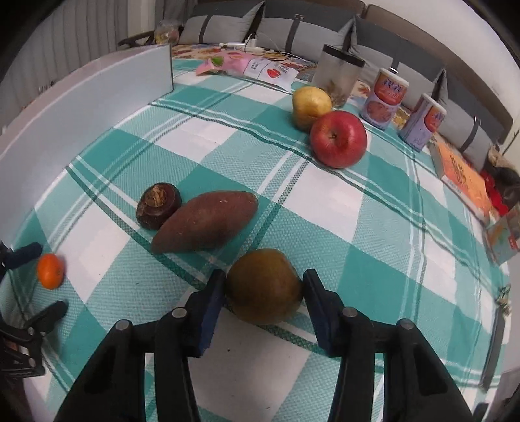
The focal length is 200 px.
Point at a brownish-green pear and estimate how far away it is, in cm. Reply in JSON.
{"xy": [264, 286], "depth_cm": 10.1}
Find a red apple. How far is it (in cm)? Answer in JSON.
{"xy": [338, 139], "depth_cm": 18.8}
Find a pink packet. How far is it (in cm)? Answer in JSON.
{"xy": [247, 65], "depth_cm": 31.7}
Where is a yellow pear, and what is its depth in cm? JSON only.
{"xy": [310, 106], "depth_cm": 21.0}
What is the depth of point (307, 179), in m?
0.20
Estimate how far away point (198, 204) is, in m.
0.13
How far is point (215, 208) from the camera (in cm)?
13.0
